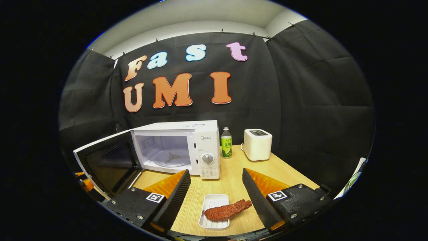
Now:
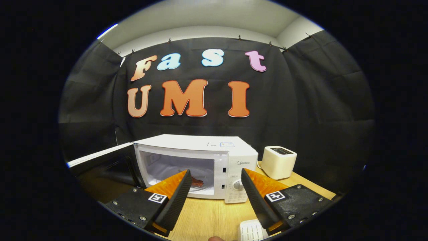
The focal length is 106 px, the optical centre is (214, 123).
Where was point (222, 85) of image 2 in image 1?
[205, 76]
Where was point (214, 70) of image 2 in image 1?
[197, 63]
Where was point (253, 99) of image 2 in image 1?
[235, 87]
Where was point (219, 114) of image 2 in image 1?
[204, 102]
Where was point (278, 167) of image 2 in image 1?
[254, 148]
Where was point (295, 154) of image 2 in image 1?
[270, 135]
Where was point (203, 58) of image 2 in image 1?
[187, 54]
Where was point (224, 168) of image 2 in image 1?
[194, 143]
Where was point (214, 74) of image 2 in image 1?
[197, 67]
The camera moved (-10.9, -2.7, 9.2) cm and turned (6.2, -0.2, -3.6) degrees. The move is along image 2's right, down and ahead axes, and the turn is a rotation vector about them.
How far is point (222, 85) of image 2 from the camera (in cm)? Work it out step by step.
In image 1: (205, 76)
Lens distortion: too large to triangulate
Depth ≈ 74.0 cm
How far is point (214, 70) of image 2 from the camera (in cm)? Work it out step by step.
In image 1: (197, 63)
Lens distortion: too large to triangulate
Depth ≈ 73.4 cm
